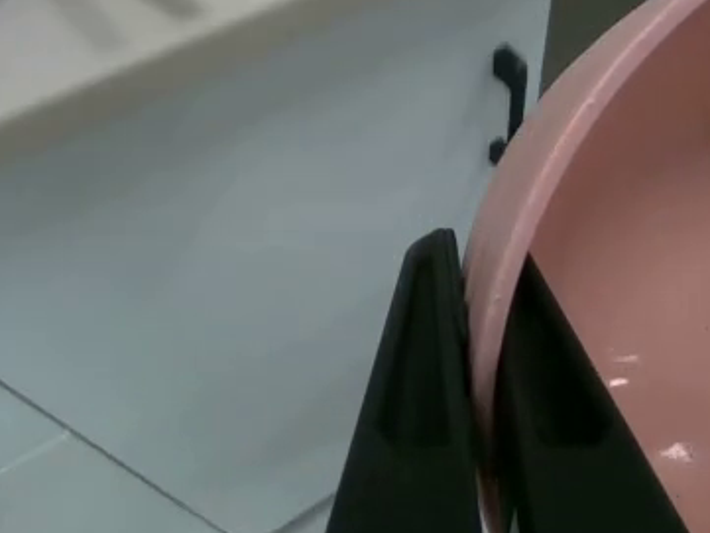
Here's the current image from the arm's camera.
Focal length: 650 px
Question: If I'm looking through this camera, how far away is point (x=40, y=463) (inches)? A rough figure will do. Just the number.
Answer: 18

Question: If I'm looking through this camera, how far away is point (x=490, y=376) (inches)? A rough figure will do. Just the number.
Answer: 4

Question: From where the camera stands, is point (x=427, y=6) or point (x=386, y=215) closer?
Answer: point (x=427, y=6)

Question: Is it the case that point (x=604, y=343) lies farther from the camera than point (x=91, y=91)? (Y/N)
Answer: N.

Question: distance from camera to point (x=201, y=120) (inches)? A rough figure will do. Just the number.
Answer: 13

